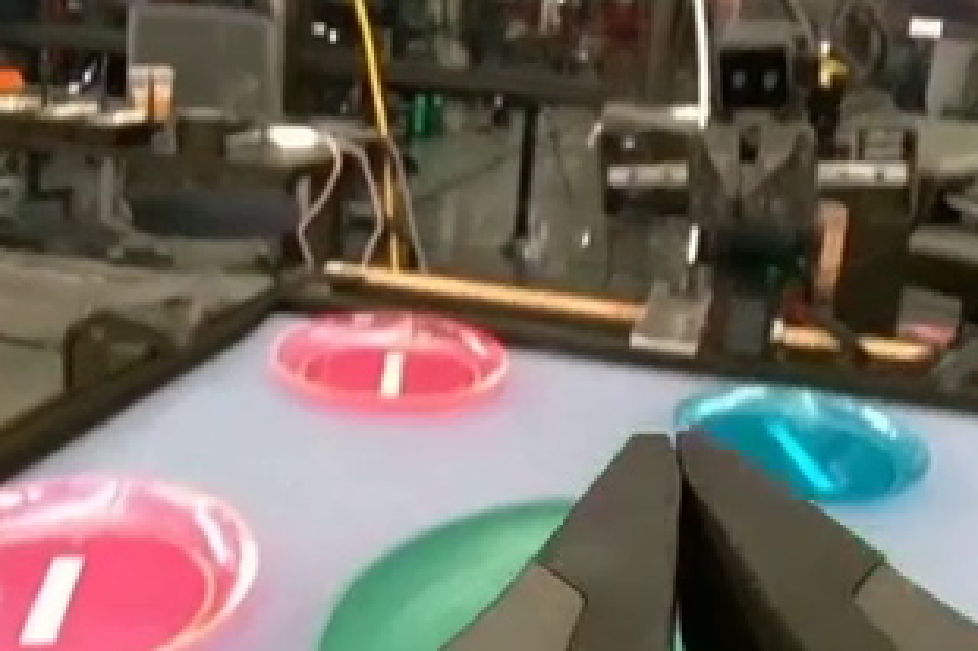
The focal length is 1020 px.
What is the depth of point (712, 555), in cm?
8.3
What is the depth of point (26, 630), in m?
0.383
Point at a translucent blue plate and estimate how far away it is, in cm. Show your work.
Location: (825, 441)
Opposite edges: (679, 419), (925, 468)
Size in pixels = √((925 - 679)² + (468 - 419)²) = 251 px
True size ≈ 14.9 cm
Depth = focal length × true size / size in pixels = 1020 × 14.9 / 251 = 60.5 cm
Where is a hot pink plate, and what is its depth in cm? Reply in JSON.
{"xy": [77, 573], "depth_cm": 42.2}
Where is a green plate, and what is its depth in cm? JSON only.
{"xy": [419, 595], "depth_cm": 42.3}
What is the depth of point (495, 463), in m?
0.574
